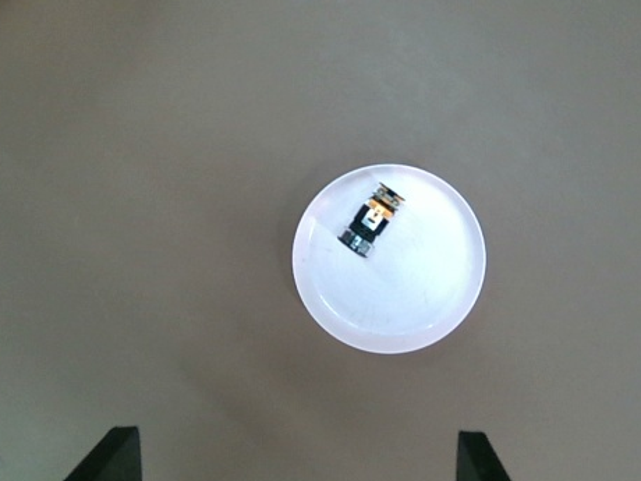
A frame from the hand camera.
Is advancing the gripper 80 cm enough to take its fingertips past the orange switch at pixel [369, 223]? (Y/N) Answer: Y
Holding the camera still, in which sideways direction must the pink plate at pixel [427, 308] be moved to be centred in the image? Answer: left
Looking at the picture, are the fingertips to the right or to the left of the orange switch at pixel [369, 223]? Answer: left
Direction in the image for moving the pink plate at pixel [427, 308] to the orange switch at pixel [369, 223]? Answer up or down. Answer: up
